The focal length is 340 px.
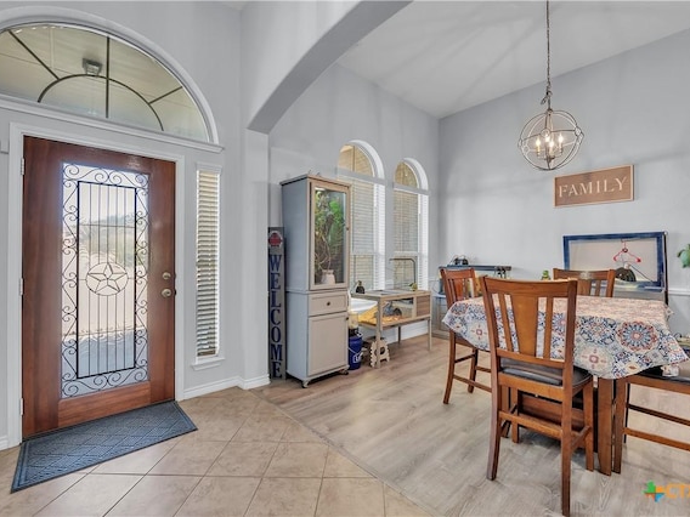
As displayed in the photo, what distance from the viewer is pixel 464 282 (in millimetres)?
3365

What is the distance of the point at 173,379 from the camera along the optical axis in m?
2.97

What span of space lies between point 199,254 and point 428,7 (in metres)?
3.11

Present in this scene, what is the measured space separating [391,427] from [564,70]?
4.73 metres

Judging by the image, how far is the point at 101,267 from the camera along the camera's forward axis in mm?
2660

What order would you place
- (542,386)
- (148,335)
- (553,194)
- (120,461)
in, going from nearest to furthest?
(542,386), (120,461), (148,335), (553,194)

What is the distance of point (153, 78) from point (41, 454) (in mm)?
2820

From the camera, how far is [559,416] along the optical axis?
2.12 m

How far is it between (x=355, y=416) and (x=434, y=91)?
14.4 ft

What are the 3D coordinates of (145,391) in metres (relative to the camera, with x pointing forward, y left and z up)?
(2.84, 1.61, -1.08)

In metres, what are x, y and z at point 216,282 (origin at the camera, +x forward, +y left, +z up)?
(3.21, 1.17, -0.22)

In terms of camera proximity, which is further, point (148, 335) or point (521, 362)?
point (148, 335)

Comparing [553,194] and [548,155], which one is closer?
[548,155]

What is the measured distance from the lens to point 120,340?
2.74 metres

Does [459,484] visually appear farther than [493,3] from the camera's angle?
No

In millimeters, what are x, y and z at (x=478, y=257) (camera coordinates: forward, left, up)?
(5170, -2050, 11)

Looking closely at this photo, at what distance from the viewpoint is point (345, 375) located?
355 centimetres

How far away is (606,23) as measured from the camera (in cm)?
339

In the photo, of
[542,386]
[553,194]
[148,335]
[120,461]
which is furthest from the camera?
[553,194]

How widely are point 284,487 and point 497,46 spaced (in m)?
4.55

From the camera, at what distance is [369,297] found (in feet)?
13.0

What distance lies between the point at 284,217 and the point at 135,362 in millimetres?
1809

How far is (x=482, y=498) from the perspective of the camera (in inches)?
68.6
